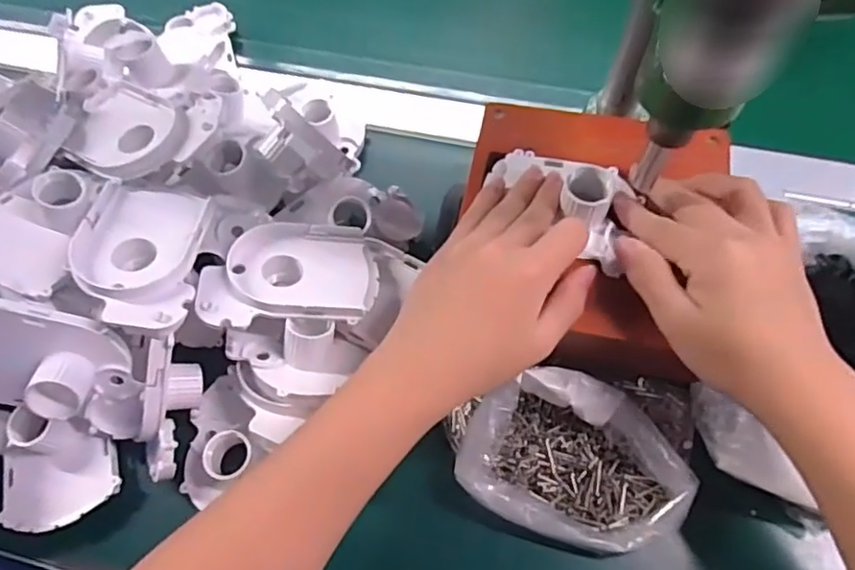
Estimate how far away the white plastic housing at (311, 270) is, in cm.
35.8
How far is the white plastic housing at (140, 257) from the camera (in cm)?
34.1
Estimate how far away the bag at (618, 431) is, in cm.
33.7
